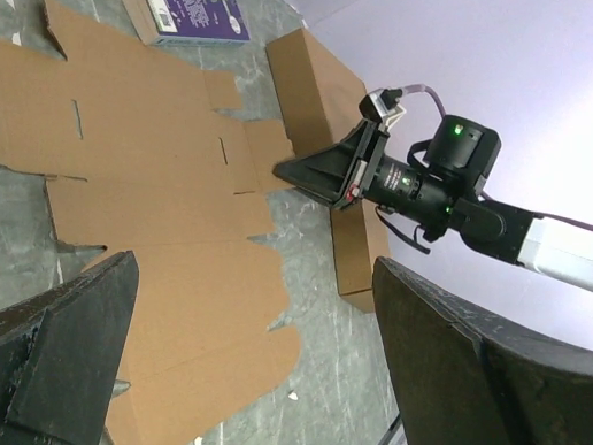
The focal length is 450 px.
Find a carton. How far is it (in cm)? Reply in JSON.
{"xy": [159, 176], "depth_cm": 37.2}
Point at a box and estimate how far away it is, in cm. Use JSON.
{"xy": [320, 92], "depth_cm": 60.1}
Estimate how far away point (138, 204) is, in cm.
34.3
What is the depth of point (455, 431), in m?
0.088
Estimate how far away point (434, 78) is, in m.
0.779
